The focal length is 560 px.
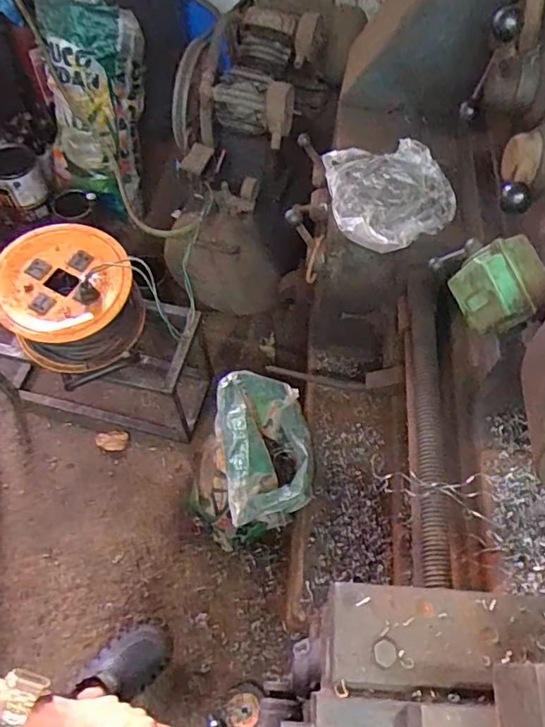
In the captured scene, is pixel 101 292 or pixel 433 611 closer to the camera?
pixel 433 611

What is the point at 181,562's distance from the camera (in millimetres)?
1378

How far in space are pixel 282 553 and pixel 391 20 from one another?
3.822 ft

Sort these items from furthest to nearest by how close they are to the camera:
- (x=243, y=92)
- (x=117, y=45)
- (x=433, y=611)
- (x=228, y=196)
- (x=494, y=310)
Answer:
1. (x=117, y=45)
2. (x=228, y=196)
3. (x=243, y=92)
4. (x=494, y=310)
5. (x=433, y=611)

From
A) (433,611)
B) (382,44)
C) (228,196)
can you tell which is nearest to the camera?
(433,611)

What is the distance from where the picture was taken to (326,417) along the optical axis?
116.4cm

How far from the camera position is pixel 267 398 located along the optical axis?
1099 mm

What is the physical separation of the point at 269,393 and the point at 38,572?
2.495ft

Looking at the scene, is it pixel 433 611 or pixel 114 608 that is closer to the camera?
pixel 433 611

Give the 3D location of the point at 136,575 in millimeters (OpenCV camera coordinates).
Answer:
(-329, 515, 1367)

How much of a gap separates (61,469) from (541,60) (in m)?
1.35

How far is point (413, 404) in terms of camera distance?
0.94 meters

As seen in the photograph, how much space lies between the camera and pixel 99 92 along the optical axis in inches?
59.89

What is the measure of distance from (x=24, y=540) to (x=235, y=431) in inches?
28.97

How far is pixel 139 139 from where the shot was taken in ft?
5.74

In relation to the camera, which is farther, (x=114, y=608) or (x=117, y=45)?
(x=117, y=45)

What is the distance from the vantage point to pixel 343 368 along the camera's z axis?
1216mm

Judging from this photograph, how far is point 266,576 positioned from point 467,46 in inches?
47.26

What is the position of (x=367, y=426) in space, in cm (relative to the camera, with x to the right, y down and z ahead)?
(20.0, 13.3, 115.4)

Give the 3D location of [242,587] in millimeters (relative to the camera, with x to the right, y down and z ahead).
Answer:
(-72, 542, 1353)

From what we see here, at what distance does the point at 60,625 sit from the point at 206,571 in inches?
13.59

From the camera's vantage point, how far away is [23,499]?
1441mm

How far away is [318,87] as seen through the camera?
4.838ft
